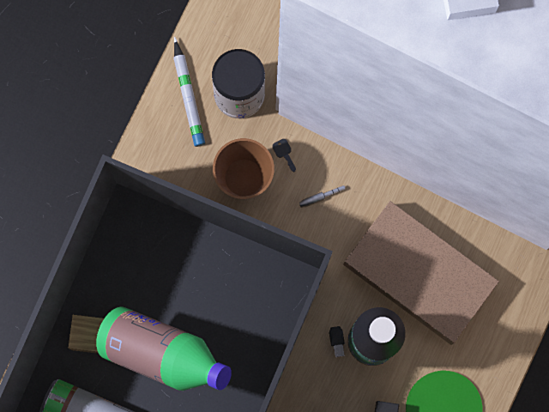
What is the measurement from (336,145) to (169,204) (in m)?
0.231

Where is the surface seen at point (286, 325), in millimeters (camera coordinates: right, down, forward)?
(15, 153, 2237)

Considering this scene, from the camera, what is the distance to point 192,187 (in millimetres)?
2266

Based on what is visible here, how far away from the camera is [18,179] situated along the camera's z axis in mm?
3068

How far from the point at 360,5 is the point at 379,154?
533 mm

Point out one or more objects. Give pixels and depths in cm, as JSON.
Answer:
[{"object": "marker", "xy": [188, 96], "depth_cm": 226.8}, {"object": "box", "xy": [420, 273], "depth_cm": 221.5}]

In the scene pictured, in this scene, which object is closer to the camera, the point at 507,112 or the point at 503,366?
the point at 507,112

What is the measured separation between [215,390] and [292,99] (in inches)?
15.17

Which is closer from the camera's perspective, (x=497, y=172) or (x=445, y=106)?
(x=445, y=106)

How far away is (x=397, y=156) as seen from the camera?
216.3 cm

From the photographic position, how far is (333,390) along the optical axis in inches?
87.74

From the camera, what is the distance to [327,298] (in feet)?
7.369

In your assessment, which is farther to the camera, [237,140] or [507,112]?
[237,140]

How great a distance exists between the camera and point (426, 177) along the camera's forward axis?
219.4 centimetres

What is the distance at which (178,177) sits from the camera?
7.439ft

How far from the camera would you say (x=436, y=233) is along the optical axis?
2.260 m

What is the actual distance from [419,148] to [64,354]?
0.537m

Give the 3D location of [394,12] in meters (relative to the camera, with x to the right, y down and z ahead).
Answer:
(0.116, -0.188, 1.692)
